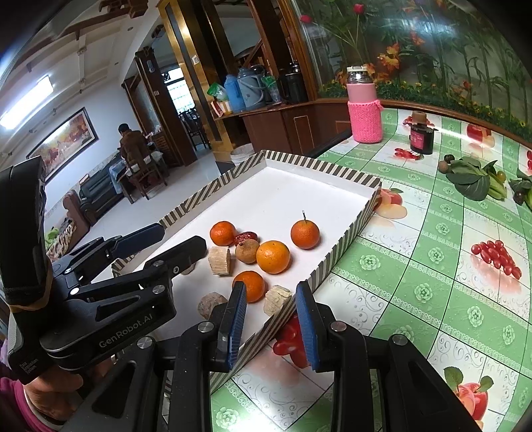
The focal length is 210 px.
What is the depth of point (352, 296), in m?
0.174
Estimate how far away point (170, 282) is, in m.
0.114
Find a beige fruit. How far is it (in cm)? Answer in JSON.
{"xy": [246, 249], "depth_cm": 21.7}
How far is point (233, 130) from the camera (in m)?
1.898
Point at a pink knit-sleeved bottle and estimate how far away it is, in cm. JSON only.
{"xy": [364, 107], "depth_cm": 34.5}
